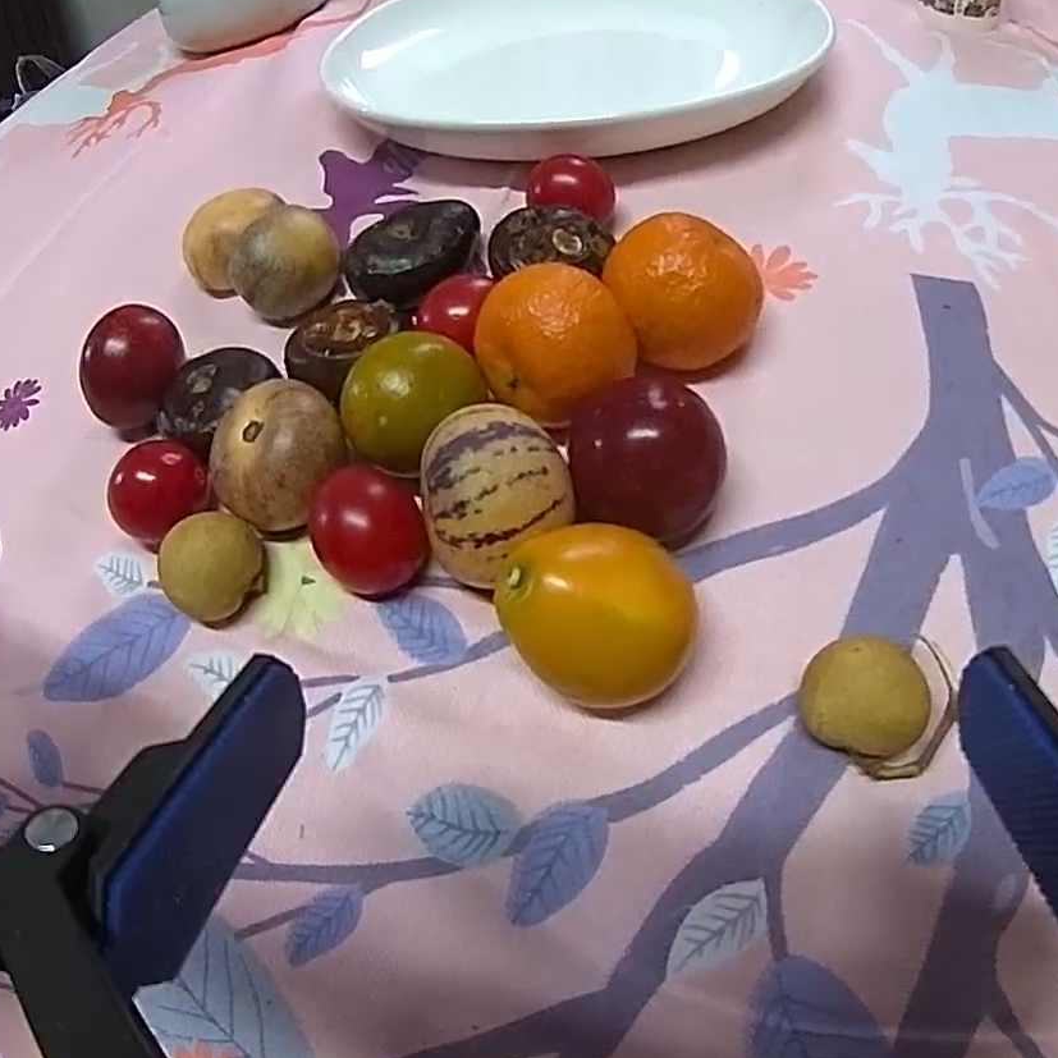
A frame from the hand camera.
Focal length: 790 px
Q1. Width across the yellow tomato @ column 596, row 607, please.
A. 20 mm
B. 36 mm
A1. B.

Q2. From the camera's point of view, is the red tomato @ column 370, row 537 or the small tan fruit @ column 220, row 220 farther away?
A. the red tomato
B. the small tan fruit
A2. B.

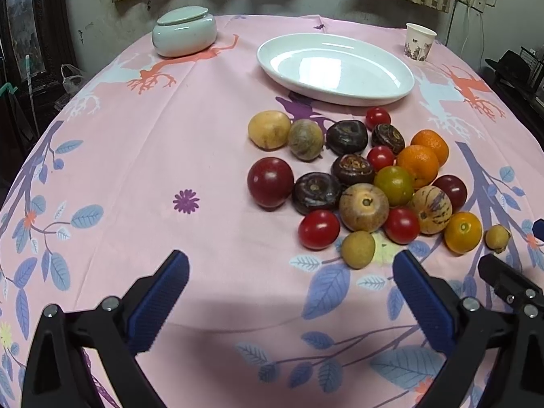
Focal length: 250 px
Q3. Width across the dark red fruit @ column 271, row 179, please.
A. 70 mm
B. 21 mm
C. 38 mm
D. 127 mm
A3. C.

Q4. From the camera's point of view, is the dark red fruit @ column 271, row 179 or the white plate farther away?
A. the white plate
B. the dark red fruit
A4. A.

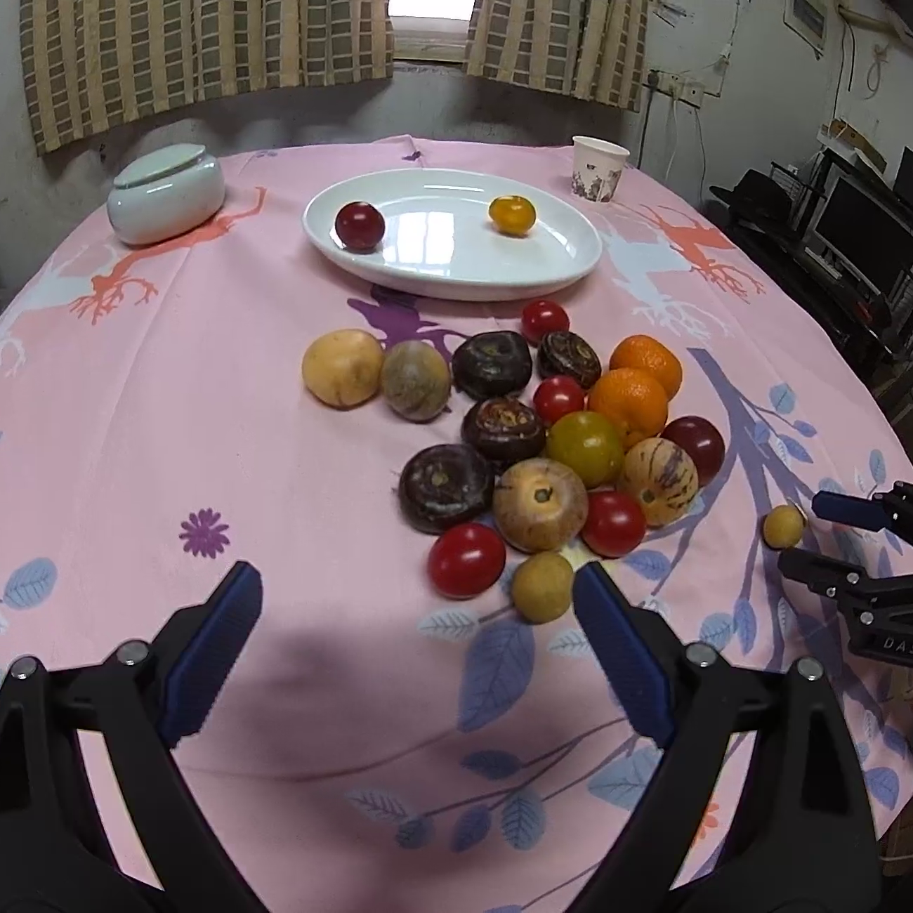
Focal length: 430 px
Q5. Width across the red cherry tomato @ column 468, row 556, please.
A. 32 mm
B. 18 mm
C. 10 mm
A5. A.

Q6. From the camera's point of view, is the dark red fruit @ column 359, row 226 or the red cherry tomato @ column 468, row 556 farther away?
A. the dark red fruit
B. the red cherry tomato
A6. A.

